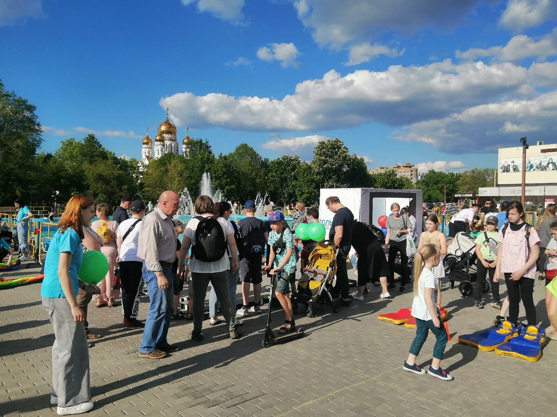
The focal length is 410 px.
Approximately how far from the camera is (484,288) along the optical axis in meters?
8.52

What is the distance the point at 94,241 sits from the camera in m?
4.77

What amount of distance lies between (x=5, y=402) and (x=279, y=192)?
227 ft

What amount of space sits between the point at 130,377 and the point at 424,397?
10.3 ft

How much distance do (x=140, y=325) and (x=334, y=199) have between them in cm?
398

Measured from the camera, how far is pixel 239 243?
21.6 ft

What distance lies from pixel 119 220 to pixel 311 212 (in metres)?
3.94

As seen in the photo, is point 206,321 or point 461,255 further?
point 461,255

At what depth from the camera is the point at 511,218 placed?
6008 mm

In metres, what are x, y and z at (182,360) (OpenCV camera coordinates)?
(-1.19, 1.88, 5.04)

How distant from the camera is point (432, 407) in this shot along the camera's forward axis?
3.91 m

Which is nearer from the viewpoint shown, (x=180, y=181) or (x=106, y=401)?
(x=106, y=401)

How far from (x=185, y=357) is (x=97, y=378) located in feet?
3.40

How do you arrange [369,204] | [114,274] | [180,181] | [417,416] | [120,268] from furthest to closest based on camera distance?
1. [180,181]
2. [369,204]
3. [114,274]
4. [120,268]
5. [417,416]

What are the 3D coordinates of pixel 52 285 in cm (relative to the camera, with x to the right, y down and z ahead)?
(-202, 68, 363)

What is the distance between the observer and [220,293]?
570 cm

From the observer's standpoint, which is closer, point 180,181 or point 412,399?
point 412,399

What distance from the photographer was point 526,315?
6.71 metres

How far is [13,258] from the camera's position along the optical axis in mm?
12766

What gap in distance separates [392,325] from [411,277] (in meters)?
4.27

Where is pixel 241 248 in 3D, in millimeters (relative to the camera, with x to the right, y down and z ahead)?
(-608, 654, 6707)

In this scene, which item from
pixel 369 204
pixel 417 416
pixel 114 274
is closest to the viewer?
pixel 417 416

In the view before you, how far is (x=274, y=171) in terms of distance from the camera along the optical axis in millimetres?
72875
